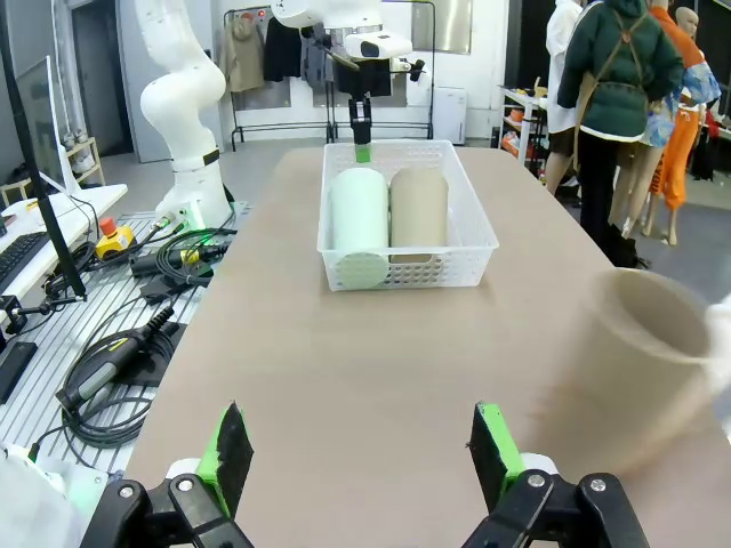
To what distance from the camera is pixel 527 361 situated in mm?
414

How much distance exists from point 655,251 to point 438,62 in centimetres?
264.5

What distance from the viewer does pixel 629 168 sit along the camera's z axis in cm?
190.4

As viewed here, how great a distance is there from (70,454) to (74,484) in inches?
2.39

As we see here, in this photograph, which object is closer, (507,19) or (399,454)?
(399,454)

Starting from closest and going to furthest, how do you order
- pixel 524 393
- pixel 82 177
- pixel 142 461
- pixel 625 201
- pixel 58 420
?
1. pixel 142 461
2. pixel 524 393
3. pixel 58 420
4. pixel 625 201
5. pixel 82 177

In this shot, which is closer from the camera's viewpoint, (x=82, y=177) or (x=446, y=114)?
(x=82, y=177)

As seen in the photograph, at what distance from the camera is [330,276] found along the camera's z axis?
0.498 meters

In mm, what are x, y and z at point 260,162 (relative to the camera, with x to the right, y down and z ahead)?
(-919, -1104, 3442)

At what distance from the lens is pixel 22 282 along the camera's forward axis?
695 mm

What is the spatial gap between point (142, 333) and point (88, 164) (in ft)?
9.788

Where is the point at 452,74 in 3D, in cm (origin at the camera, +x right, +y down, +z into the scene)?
(85.0, -210.3, 365.0)

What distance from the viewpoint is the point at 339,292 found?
51.8 centimetres

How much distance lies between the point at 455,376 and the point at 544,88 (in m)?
3.106

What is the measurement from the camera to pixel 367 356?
0.427m

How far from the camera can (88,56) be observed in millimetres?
3319

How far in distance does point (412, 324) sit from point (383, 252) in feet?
0.288

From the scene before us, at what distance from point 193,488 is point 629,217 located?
2.496m

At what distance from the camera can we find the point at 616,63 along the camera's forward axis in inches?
55.11

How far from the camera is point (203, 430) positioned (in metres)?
0.346

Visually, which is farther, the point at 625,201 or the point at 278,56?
the point at 278,56

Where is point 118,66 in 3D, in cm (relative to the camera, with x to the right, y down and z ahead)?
(-295.5, -264.9, 382.2)

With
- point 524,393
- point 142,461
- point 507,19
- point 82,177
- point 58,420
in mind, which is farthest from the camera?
point 507,19
